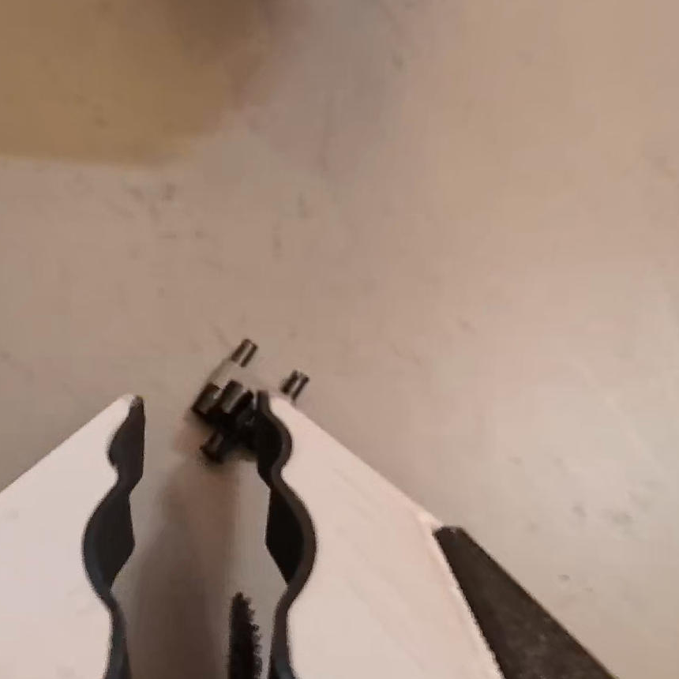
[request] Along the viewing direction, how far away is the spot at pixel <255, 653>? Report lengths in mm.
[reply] 145
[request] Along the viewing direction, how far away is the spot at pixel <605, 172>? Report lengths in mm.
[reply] 214
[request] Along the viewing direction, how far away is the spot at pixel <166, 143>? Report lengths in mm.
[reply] 198
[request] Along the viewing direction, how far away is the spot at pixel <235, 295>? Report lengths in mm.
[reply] 183
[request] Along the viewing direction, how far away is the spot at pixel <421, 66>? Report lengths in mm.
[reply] 220
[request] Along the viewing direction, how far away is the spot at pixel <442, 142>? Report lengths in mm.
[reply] 211
